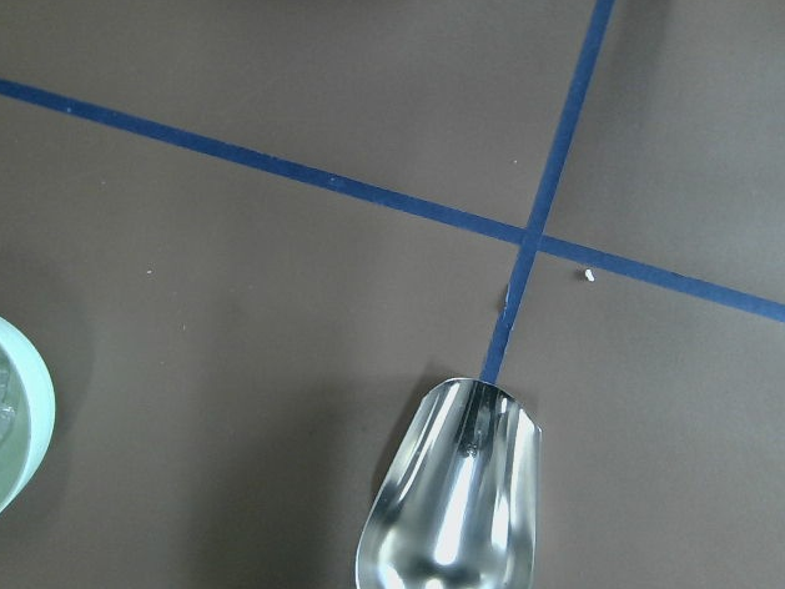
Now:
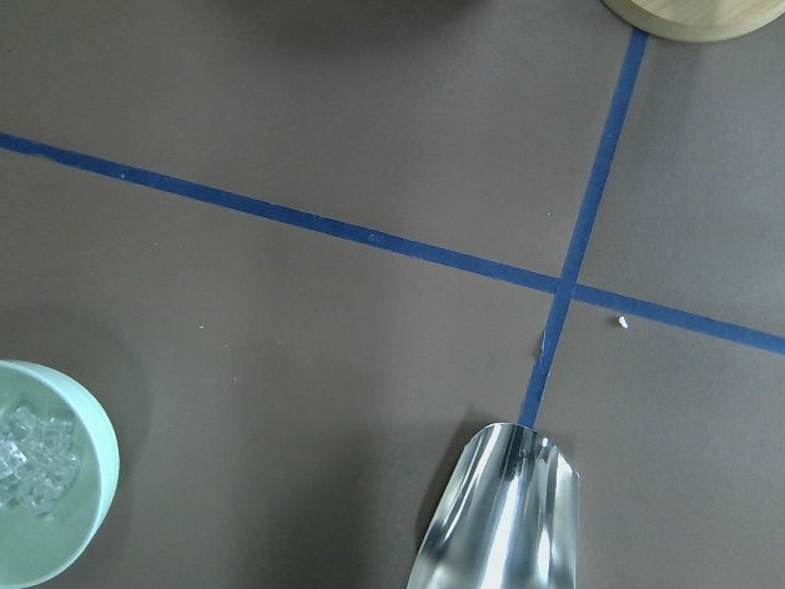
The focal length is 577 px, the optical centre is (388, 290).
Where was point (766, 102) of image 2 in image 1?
[737, 54]
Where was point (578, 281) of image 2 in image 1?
[544, 232]
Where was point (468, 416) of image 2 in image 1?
[428, 370]
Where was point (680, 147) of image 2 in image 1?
[650, 97]
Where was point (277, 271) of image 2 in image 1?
[232, 215]
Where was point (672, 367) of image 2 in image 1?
[637, 323]
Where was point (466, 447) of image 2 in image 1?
[422, 403]
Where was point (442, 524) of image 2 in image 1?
[396, 484]
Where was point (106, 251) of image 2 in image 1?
[50, 189]
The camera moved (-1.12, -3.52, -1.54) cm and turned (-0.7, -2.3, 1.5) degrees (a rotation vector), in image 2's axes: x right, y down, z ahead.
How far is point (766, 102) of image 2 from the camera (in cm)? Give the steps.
Same point in image 1: (737, 54)
Lens distortion: small
With the camera's turn undone = (737, 54) rotated by (0.7, 2.3, -1.5) degrees = (765, 30)
Disparity in y = 30 - 102 = -72 px
Pixels from centre = 30 - 290 = -260 px
Depth = (focal length * move down - pixels from centre * move ahead) / disparity = (577 * (-3.52) - (-260) * (-1.54)) / (-72) = (-2031.04 - 400.4) / (-72) = -2431.44 / (-72) = 33.8 cm
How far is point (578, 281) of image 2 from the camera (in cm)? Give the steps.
Same point in image 1: (544, 232)
Lens distortion: small
With the camera's turn undone = (544, 232) rotated by (0.7, 2.3, -1.5) degrees = (568, 220)
Disparity in y = 220 - 281 = -61 px
Pixels from centre = 220 - 290 = -70 px
Depth = (focal length * move down - pixels from centre * move ahead) / disparity = (577 * (-3.52) - (-70) * (-1.54)) / (-61) = (-2031.04 - 107.8) / (-61) = -2138.84 / (-61) = 35.1 cm
